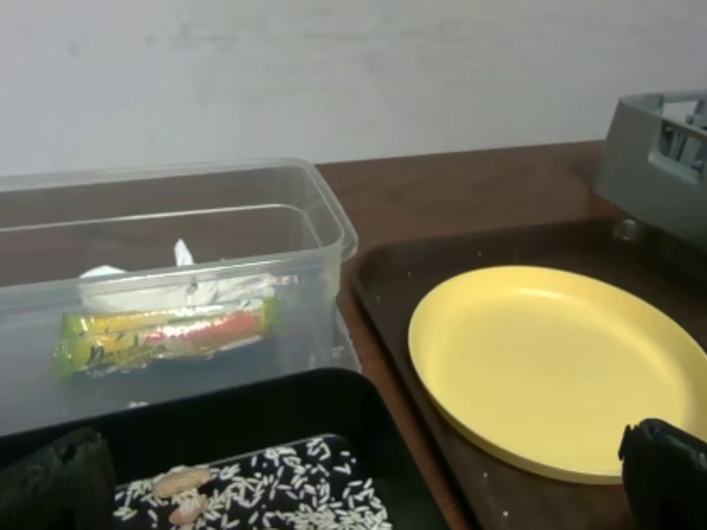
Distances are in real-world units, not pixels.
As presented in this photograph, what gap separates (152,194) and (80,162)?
0.792 ft

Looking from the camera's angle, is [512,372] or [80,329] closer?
[80,329]

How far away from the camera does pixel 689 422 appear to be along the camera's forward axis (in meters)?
0.301

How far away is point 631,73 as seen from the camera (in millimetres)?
693

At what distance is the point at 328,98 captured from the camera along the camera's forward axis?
1.928 feet

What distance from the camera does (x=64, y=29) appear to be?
1.588 feet

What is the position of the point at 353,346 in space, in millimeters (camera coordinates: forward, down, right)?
(361, 53, 0)

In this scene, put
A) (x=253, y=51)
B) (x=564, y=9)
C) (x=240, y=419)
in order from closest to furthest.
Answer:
1. (x=240, y=419)
2. (x=253, y=51)
3. (x=564, y=9)

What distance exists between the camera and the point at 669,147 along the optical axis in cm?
51.1

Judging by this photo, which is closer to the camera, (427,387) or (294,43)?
(427,387)

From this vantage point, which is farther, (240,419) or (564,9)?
(564,9)

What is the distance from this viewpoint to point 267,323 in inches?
11.10

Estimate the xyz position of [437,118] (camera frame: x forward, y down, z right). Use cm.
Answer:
(64.1, -17.2, 9.9)

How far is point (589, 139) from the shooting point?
72.6 centimetres

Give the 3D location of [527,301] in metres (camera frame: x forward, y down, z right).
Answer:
(0.402, 0.027, 0.128)

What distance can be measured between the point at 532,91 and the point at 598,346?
0.403 m

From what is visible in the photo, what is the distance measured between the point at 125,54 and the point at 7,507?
0.516 m

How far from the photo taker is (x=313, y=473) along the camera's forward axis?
0.913ft

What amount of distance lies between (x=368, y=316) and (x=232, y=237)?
11.0 cm

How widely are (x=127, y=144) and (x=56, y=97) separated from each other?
2.87 inches

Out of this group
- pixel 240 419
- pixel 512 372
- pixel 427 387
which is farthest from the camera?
pixel 512 372

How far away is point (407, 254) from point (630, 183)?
0.269m

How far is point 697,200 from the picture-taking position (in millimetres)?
484
